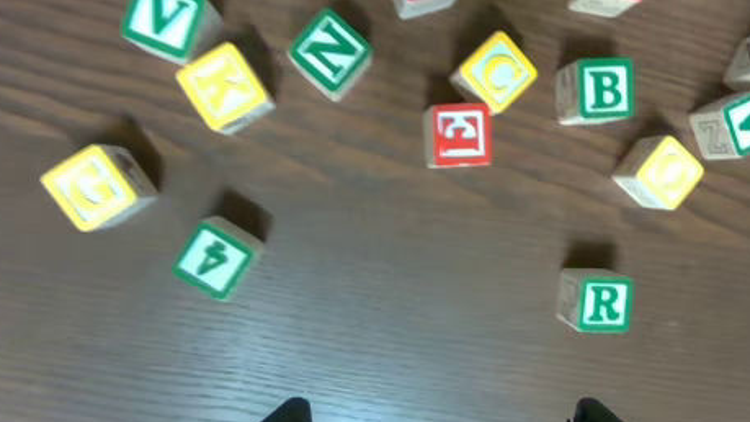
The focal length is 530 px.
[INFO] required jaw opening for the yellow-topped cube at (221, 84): 3.1 cm
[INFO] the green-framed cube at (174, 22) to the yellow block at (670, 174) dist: 25.6 cm
